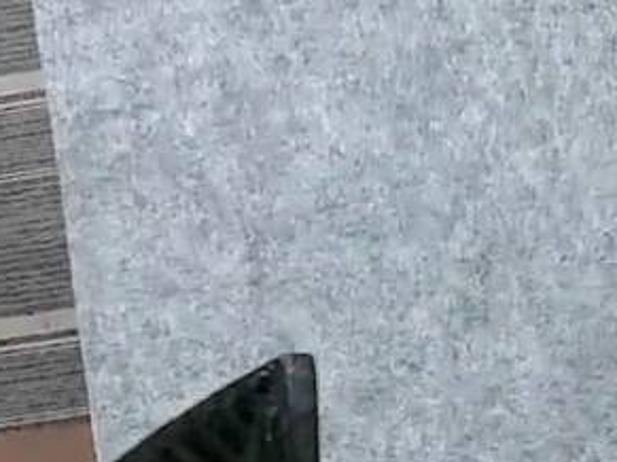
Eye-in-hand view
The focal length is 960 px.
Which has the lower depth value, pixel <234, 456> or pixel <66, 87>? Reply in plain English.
Should be pixel <234, 456>.
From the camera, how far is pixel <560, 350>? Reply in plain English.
Close to 0.214m.
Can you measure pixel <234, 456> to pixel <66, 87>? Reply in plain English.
0.143m or so.
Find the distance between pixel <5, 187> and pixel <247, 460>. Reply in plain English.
~1.045m
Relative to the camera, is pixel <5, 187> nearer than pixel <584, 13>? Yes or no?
No.
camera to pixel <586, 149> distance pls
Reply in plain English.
I'd estimate 0.214m.
